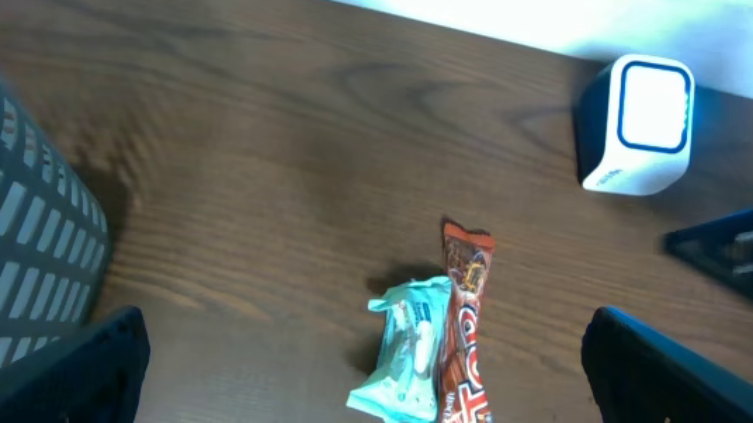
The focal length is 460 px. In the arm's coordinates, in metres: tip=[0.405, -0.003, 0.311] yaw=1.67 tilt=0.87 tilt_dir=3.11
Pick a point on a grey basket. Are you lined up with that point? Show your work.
Grey basket: pixel (10, 225)
Spot straight below the gripper: (304, 355)
Gap right in the picture ≈ -0.156 m
Gap up in the picture ≈ 0.056 m
Picture right, in the arm's axes = (cos(yaw), sin(yaw)) = (cos(1.67), sin(1.67)) = (-0.099, 0.995)
Picture up, in the arm's axes = (-sin(yaw), cos(yaw)) = (-0.995, -0.099)
Move = gap right * picture right + gap up * picture up = -0.156 * (-0.099, 0.995) + 0.056 * (-0.995, -0.099) = (-0.040, -0.161) m
Goal = tip + move = (0.405, -0.003) + (-0.040, -0.161) = (0.365, -0.164) m
Length of the move = sqrt((-0.040)^2 + (-0.161)^2) = 0.166 m
Lined up (within 0.02 m)? 0.166 >= 0.02, so no
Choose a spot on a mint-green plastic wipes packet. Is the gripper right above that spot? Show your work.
Mint-green plastic wipes packet: pixel (396, 395)
Spot straight below the gripper: (304, 355)
Gap right in the picture ≈ 0.070 m
Gap up in the picture ≈ -0.029 m
Picture right, in the arm's axes = (cos(yaw), sin(yaw)) = (cos(1.67), sin(1.67)) = (-0.099, 0.995)
Picture up, in the arm's axes = (-sin(yaw), cos(yaw)) = (-0.995, -0.099)
Move = gap right * picture right + gap up * picture up = 0.070 * (-0.099, 0.995) + (-0.029) * (-0.995, -0.099) = (0.022, 0.073) m
Goal = tip + move = (0.405, -0.003) + (0.022, 0.073) = (0.427, 0.070) m
Length of the move = sqrt(0.022^2 + 0.073^2) = 0.076 m
Lined up (within 0.02 m)? 0.076 >= 0.02, so no
